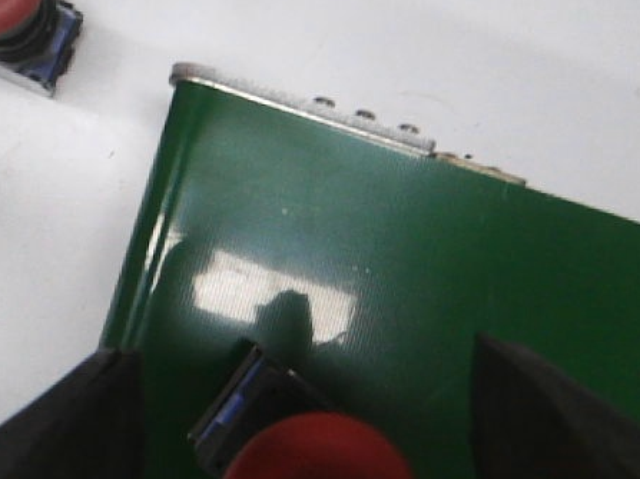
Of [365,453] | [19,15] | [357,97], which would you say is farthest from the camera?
[357,97]

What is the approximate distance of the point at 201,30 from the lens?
26.9cm

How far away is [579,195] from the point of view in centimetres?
29.7

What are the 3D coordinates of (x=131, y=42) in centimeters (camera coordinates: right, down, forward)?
(-7.1, -7.5, 26.4)

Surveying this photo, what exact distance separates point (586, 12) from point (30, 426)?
0.944 ft

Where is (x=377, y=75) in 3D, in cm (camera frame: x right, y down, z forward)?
(2.3, -6.6, 28.2)

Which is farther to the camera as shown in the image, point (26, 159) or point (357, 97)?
point (357, 97)

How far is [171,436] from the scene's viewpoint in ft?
0.648

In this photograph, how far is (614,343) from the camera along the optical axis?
225mm

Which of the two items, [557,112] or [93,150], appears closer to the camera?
[93,150]

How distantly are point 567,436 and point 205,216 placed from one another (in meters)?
0.131

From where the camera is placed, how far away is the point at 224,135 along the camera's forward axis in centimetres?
20.1

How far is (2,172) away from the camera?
0.833ft

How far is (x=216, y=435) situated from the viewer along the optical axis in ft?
0.625

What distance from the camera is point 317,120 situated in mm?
207

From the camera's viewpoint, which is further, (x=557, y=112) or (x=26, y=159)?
(x=557, y=112)

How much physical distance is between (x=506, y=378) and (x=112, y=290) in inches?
7.20

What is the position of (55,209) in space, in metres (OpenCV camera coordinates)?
(-0.097, -0.011, 0.257)

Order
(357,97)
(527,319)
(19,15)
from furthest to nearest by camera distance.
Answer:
1. (357,97)
2. (527,319)
3. (19,15)

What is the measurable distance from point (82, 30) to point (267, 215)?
0.378ft

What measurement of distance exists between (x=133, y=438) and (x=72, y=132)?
17.3 centimetres

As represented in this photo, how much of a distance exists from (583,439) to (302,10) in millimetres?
225

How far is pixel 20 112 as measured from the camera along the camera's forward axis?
25.6 centimetres
